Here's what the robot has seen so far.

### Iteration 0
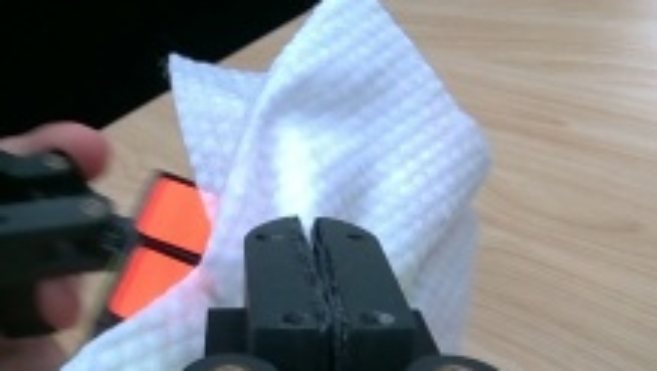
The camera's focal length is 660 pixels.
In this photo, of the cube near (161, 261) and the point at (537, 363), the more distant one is the point at (537, 363).
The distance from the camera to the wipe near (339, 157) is 11.1 cm.
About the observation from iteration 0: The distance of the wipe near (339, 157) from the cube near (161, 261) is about 6.3 cm.

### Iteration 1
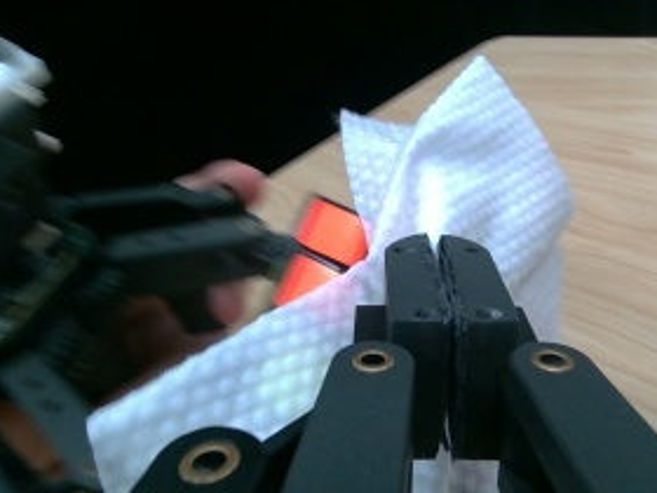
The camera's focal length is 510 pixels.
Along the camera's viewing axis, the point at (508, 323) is 7.3 cm out.
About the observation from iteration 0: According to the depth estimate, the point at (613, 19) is 46.8 cm from the camera.
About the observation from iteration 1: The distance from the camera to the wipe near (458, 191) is 10.7 cm.

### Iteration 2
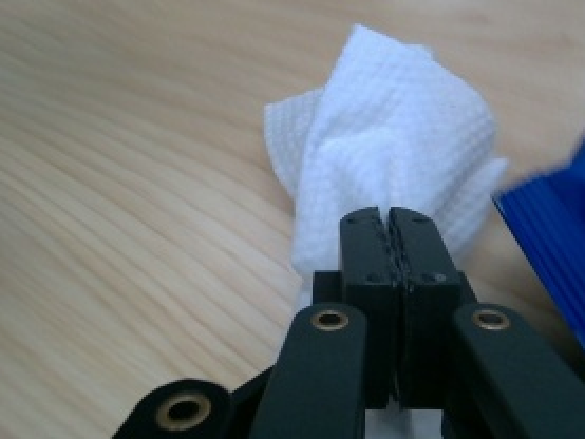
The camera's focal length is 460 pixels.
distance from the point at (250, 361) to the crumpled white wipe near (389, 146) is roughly 7.0 cm
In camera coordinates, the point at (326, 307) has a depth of 7.4 cm.
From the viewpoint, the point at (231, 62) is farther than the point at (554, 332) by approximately 8.8 cm.
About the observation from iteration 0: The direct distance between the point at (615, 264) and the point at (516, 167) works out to 8.4 cm.

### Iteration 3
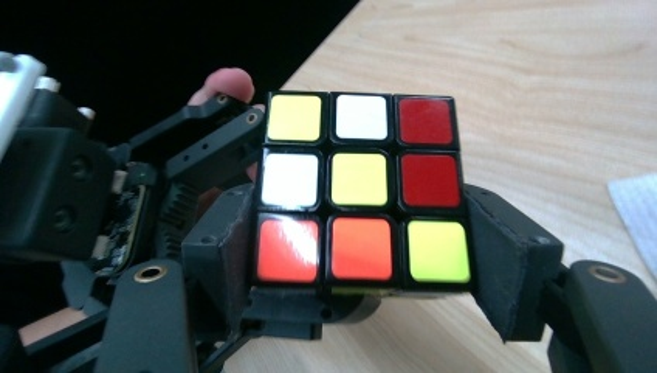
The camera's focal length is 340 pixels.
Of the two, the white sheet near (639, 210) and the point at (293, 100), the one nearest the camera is the point at (293, 100).
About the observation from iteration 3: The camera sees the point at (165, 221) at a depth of 14.0 cm.
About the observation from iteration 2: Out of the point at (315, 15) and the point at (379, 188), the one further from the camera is the point at (315, 15).
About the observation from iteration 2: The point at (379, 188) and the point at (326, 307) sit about 5.1 cm from each other.
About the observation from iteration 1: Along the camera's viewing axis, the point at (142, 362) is 20.2 cm out.
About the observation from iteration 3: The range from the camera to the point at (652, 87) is 19.2 cm.
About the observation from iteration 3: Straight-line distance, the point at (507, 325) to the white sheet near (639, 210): 14.6 cm.
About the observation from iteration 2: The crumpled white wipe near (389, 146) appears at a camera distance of 13.0 cm.
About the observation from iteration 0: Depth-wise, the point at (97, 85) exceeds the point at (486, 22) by 42.4 cm.
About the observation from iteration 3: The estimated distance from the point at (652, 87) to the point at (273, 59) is 76.2 cm.
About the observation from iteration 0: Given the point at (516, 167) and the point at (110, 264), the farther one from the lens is the point at (516, 167).
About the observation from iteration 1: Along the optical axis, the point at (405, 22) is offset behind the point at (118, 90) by 25.4 cm.
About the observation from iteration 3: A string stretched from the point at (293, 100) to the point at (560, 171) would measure 17.6 cm.
